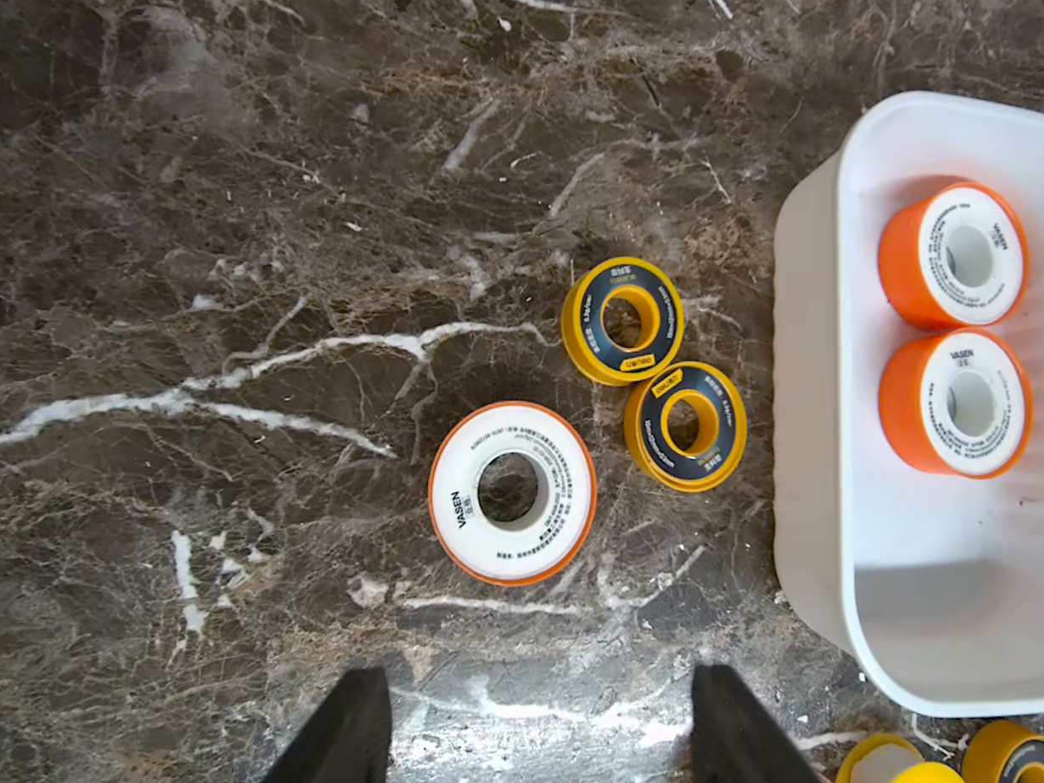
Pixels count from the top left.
Q1. Suppose a coordinate system puts the yellow dark-centred spool at (630, 279) at a higher x than the white-and-orange spool at (956, 240). Toward which image side, left or right, does x increase?
A1. Left

Q2. Would sliding the white-and-orange spool at (956, 240) rightward in the image start closing the horizontal gap to the yellow dark-centred spool at (630, 279)?
A2. No

